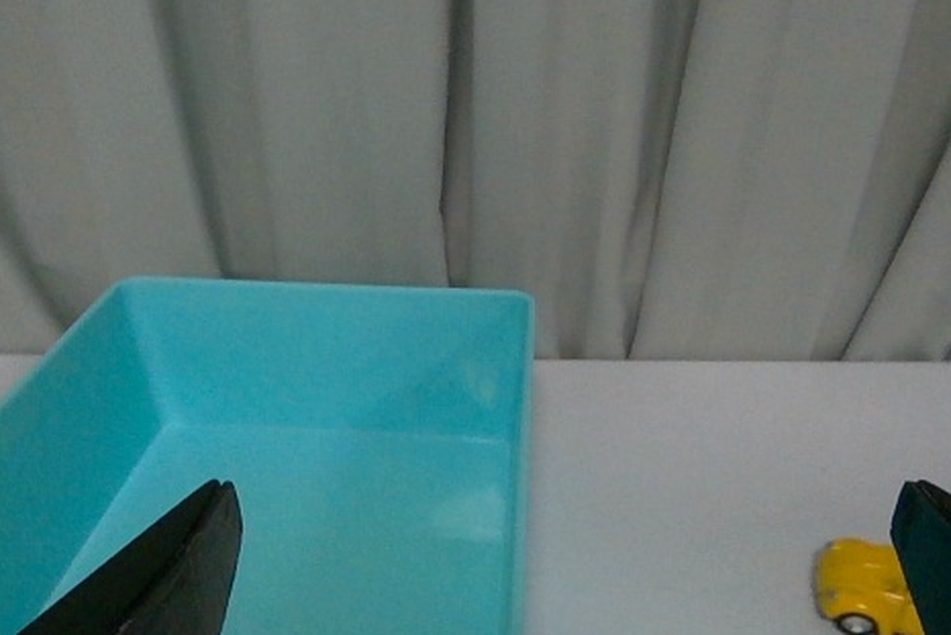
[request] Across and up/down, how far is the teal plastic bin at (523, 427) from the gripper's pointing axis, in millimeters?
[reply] right by 10 millimeters, then down by 155 millimeters
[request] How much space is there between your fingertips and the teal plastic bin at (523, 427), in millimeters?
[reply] 263 millimeters
